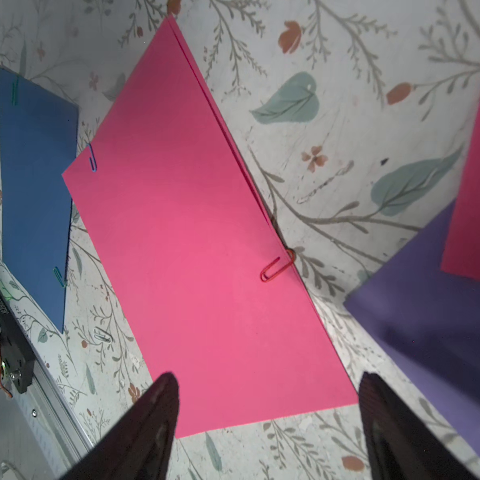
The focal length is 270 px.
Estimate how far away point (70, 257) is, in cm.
24.5
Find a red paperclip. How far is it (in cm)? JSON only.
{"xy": [276, 269], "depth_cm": 13.4}
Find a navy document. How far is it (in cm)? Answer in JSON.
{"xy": [36, 187], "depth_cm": 25.8}
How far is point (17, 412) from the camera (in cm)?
39.0
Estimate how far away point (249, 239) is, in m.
0.140
